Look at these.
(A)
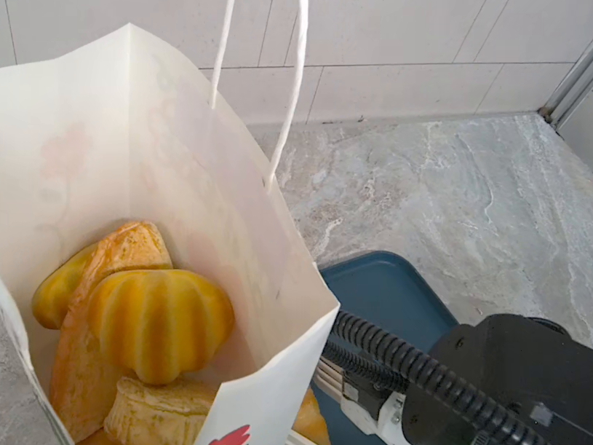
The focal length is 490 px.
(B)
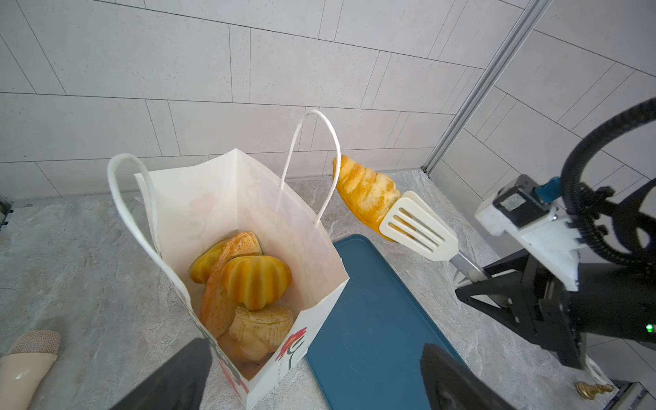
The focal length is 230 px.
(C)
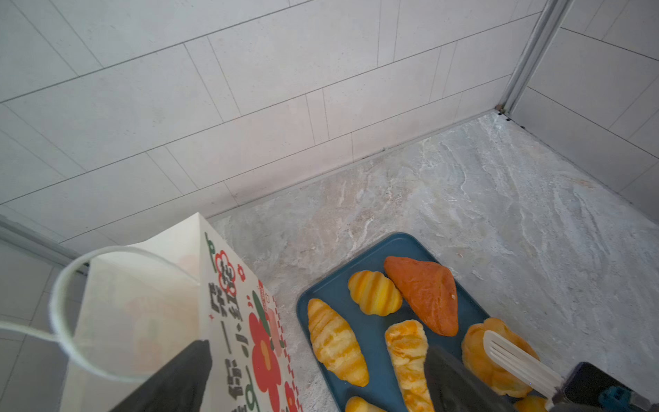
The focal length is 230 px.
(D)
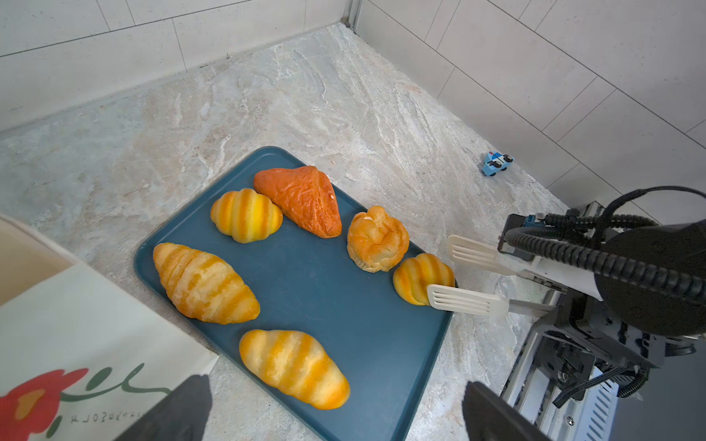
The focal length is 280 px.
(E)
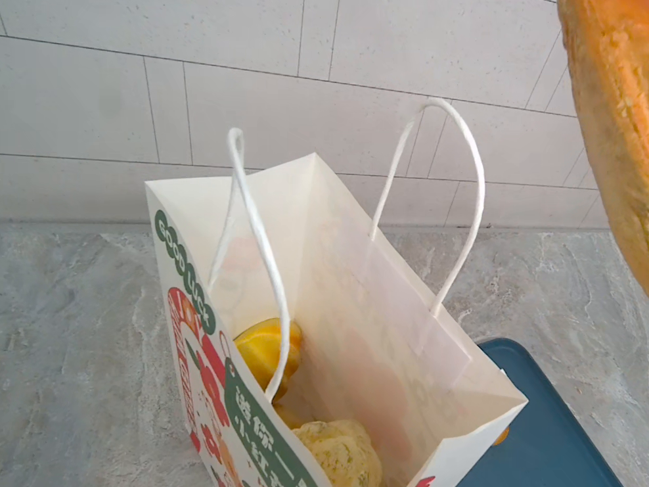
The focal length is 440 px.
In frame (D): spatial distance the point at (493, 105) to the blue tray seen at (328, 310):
23 inches
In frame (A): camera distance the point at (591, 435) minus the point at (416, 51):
-21 inches
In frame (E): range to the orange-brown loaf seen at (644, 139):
6 inches
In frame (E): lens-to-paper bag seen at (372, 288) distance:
12 inches
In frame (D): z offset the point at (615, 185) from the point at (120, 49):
6 inches
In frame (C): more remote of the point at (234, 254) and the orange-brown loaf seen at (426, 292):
the orange-brown loaf seen at (426, 292)
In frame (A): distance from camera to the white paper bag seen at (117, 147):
12 inches
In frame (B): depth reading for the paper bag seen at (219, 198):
12 inches
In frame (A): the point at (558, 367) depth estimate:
8 inches
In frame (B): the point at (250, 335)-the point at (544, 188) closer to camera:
the point at (544, 188)
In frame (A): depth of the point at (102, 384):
12 inches
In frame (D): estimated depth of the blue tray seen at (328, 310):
14 inches
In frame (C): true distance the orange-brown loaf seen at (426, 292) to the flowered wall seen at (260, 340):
10 inches
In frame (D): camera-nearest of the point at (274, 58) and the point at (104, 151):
the point at (104, 151)
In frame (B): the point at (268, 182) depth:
11 inches
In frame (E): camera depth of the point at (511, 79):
24 inches
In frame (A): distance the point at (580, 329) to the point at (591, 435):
18 inches
